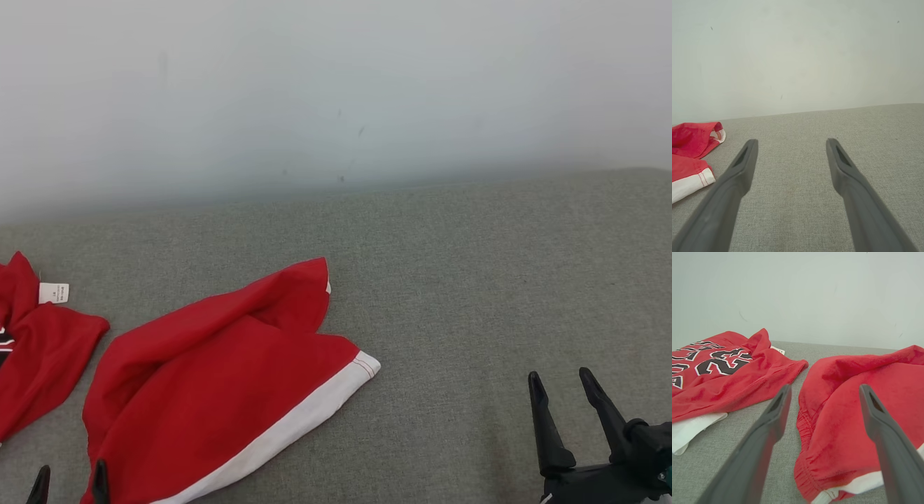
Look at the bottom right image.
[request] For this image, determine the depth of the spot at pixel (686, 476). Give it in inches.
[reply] Around 6.9 in.
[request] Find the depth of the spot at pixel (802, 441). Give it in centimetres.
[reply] I'd estimate 17.9 cm.
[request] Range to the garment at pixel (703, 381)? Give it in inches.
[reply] It's roughly 9.9 in from the lens.
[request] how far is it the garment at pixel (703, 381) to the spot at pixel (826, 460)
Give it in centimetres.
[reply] The distance is about 19.8 cm.
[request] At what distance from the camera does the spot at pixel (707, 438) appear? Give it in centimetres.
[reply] 20.3 cm from the camera.
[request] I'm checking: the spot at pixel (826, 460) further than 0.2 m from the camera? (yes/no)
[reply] no
